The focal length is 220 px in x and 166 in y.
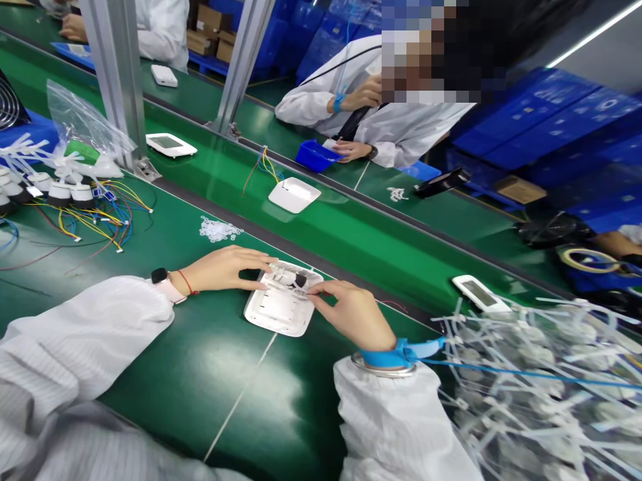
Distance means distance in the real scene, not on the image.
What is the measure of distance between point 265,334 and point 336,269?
21.8 centimetres

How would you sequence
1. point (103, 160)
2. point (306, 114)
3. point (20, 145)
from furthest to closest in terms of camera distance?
point (306, 114)
point (103, 160)
point (20, 145)

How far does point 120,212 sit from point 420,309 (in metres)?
0.620

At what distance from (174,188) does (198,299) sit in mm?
302

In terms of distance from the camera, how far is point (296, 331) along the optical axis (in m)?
0.330

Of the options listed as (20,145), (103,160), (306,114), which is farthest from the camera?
(306,114)

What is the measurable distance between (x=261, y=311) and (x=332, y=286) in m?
0.116

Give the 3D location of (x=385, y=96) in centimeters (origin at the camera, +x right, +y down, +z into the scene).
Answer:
(16.6, -54.0, 73.0)

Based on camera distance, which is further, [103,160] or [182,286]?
[103,160]

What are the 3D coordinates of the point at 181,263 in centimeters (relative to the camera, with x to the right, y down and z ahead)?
(-21.3, 5.1, 30.3)

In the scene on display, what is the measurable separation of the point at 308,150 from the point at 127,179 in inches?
18.09

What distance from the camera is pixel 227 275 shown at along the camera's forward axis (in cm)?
27.2

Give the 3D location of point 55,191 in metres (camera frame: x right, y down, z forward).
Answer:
(-0.387, -0.100, 0.216)

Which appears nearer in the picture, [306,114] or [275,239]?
[275,239]

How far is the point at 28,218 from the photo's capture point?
0.202m

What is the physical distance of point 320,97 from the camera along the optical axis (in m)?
0.706

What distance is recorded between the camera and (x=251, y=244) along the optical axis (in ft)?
1.318

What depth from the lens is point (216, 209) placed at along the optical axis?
0.398m

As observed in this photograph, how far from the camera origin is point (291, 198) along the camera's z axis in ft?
1.717

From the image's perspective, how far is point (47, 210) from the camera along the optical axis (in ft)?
0.725

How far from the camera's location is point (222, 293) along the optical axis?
0.304 meters

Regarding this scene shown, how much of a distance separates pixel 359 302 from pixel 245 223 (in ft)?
0.846
